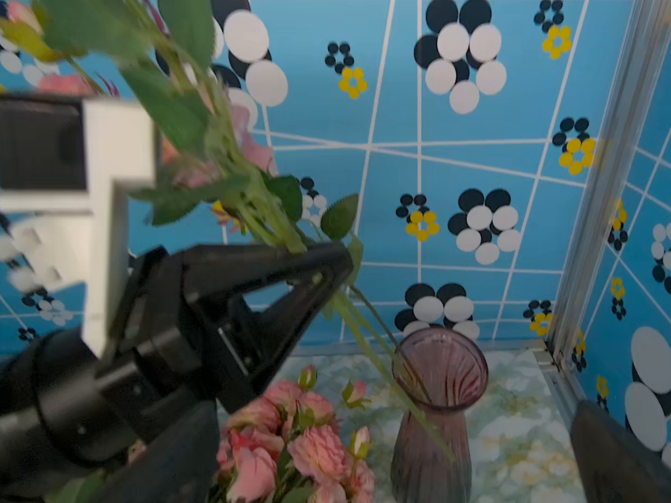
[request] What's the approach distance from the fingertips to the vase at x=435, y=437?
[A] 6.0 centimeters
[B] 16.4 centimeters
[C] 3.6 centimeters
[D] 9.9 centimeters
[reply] [B] 16.4 centimeters
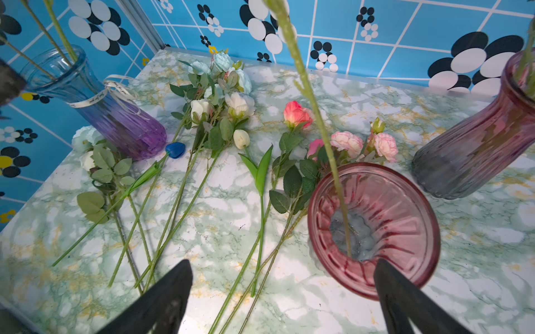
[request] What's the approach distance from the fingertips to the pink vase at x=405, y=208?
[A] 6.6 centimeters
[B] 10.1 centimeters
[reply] [A] 6.6 centimeters
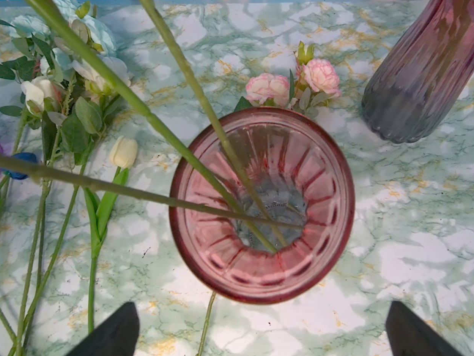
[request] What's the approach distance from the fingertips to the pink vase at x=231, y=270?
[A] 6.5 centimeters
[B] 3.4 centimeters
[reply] [B] 3.4 centimeters
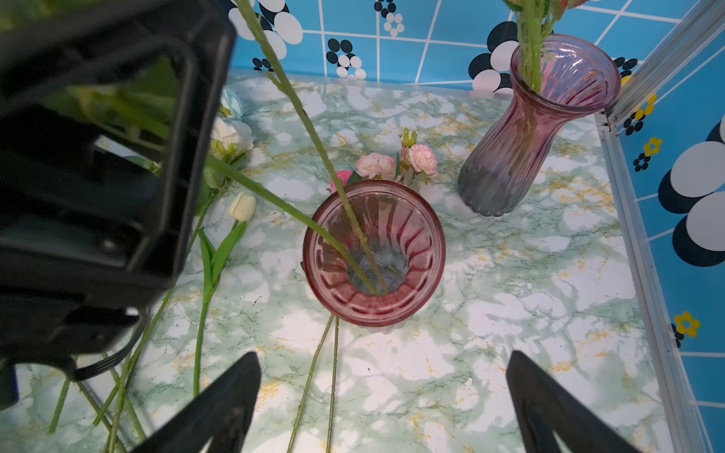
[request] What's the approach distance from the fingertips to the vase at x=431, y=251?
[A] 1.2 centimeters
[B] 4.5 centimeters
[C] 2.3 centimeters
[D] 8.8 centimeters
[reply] [D] 8.8 centimeters
